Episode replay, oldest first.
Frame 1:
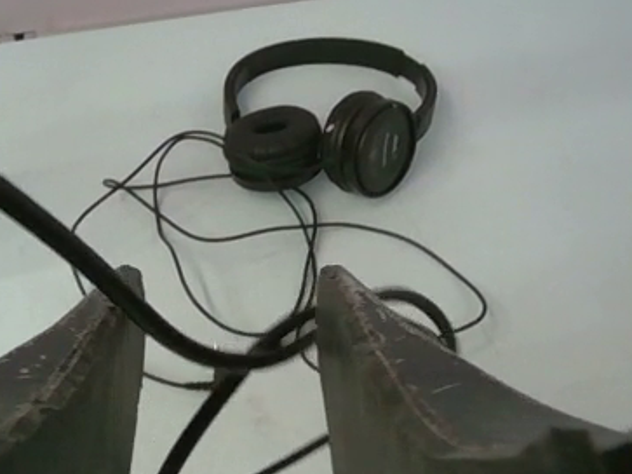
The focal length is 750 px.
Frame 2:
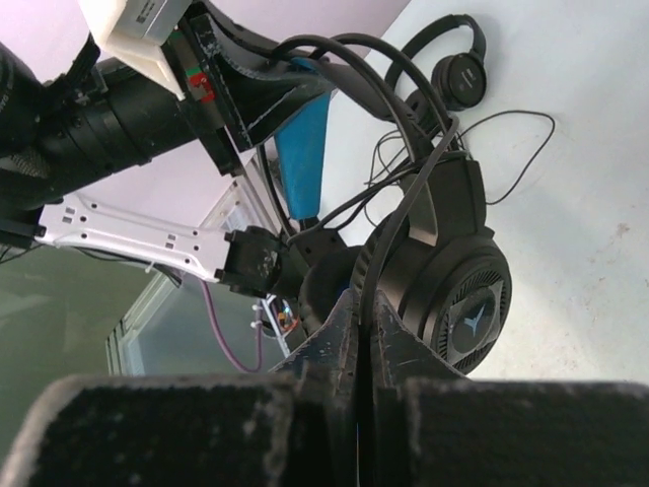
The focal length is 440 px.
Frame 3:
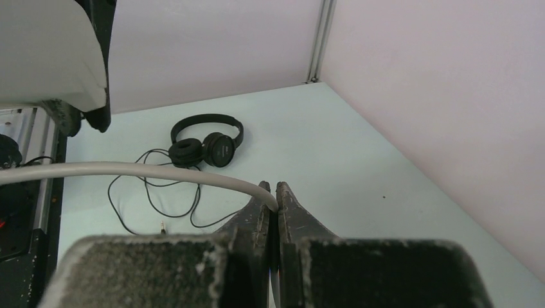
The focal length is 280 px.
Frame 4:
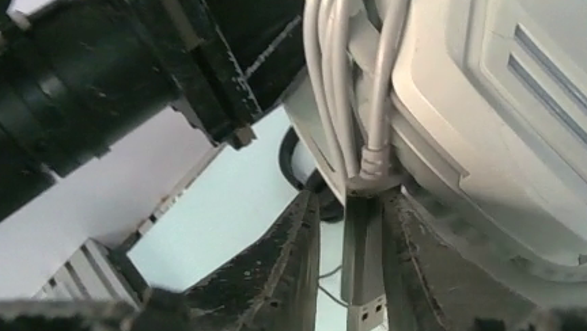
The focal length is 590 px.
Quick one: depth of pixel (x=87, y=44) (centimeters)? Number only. 21.4
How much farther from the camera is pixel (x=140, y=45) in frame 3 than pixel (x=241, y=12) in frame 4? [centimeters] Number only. 42.3
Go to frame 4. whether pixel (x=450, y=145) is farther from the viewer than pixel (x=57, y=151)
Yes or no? no
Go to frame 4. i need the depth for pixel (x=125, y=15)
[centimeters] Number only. 21.4
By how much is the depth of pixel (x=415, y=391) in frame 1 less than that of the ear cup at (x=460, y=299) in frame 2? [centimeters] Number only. 13.0
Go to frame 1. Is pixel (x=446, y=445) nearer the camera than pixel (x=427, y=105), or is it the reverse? pixel (x=446, y=445)
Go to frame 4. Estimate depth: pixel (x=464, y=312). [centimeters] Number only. 7.4
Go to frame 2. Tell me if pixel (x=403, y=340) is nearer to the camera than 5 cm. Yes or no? no
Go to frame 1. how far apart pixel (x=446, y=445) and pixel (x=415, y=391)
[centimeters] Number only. 2.0
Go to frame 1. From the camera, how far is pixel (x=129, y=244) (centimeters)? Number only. 48.2
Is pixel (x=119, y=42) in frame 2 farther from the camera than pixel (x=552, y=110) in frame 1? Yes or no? no
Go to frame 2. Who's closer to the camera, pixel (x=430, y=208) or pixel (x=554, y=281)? pixel (x=430, y=208)
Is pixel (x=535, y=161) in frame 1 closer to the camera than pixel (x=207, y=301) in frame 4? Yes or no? no
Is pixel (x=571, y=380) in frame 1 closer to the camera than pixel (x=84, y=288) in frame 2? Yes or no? yes
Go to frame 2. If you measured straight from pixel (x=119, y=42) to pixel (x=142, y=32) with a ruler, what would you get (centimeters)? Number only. 1.0
